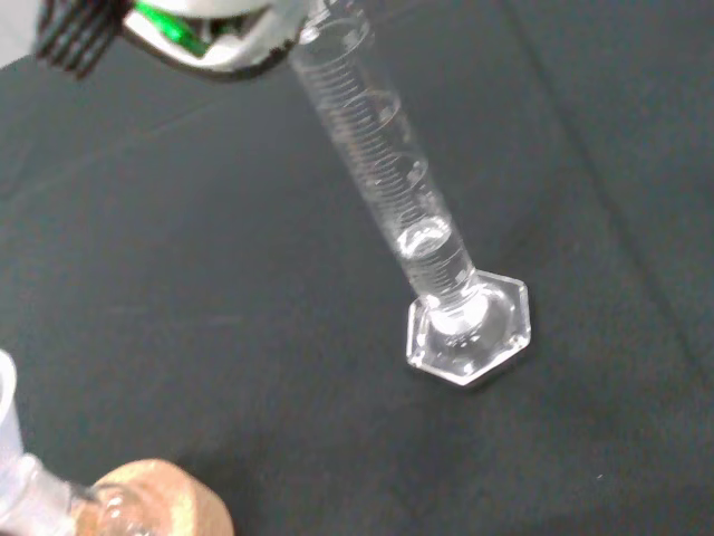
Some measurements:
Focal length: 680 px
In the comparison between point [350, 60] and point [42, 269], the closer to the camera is point [350, 60].
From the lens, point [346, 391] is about 12.7 in away.
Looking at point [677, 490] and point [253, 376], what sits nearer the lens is point [677, 490].
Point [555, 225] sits 13.2 in from the camera.
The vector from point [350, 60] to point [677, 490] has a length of 7.2 in.
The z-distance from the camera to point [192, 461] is 13.2 in.
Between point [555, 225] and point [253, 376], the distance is 6.7 in.
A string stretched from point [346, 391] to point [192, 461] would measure 3.3 in.
